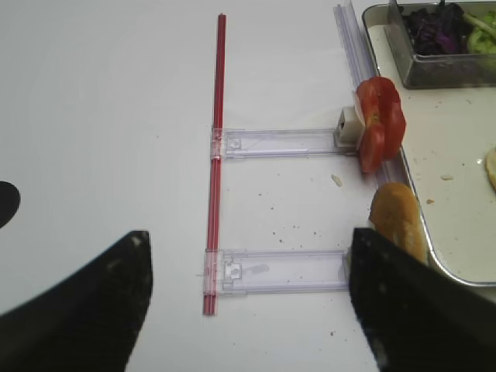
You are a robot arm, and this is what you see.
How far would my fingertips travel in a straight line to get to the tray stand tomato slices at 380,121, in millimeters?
Looks like 270 mm.
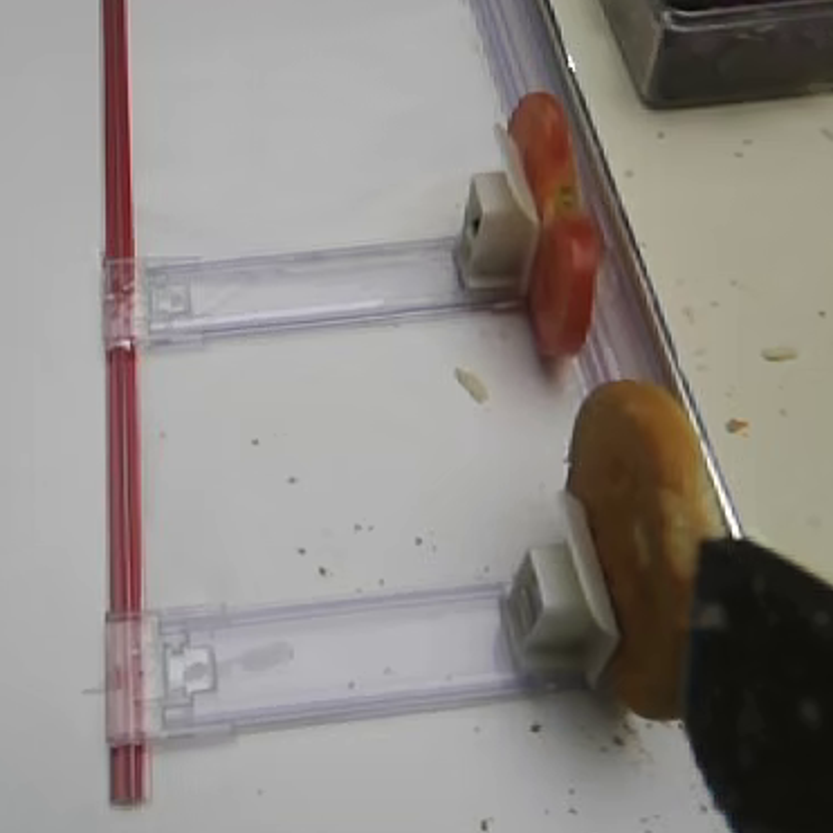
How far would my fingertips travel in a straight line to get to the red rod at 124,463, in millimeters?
Looks like 257 mm.
